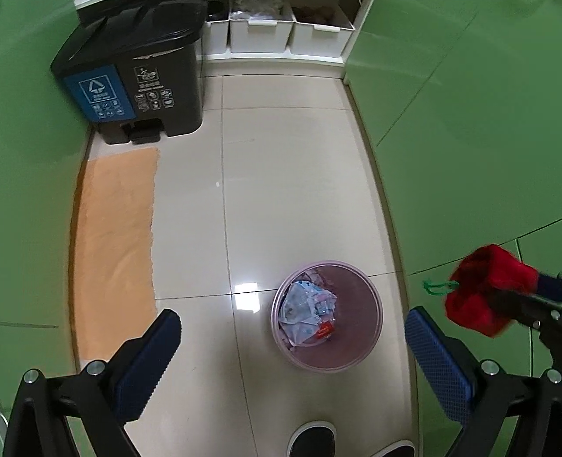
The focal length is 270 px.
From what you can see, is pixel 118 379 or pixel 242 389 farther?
pixel 242 389

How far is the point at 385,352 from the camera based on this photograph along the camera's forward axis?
2.116ft

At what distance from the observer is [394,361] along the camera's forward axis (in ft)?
2.097

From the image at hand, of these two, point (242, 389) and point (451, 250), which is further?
point (242, 389)

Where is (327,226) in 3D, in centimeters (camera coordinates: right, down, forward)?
(12.8, -0.6, 73.7)

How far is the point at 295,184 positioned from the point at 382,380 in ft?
2.002

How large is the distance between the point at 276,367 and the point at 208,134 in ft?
2.281

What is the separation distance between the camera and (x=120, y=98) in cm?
55.9

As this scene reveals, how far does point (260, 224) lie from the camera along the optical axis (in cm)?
71.3

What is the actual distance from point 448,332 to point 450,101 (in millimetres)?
498

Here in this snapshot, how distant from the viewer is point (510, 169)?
1.027 ft

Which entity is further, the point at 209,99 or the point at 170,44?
the point at 209,99

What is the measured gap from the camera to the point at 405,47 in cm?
51.8

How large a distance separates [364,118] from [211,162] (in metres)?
0.507

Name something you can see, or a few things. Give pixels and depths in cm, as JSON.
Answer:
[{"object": "small round pink waste basket", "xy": [368, 349], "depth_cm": 44.7}, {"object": "black pedal bin", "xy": [138, 71], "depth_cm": 49.2}, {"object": "orange mat", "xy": [116, 250], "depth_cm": 63.4}]

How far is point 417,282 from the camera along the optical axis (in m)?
0.612

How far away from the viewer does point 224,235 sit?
692 millimetres

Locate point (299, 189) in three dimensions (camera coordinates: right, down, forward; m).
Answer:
(0.053, -0.112, 0.761)
